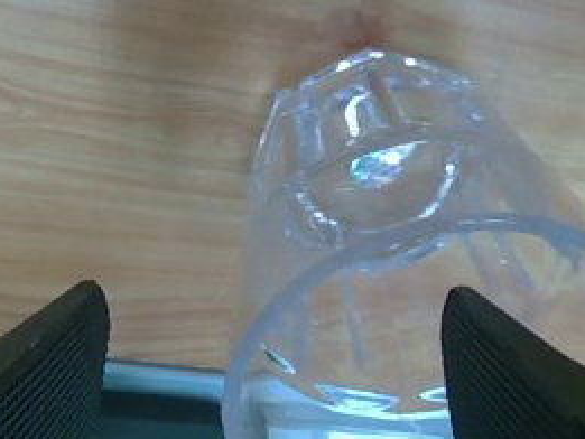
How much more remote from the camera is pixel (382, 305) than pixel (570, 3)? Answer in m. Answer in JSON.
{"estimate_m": 0.043}
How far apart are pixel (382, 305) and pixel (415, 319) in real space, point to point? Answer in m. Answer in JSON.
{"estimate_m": 0.012}
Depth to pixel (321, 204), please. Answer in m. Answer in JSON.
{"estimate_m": 0.193}
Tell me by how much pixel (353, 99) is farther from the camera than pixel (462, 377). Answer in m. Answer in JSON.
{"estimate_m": 0.080}
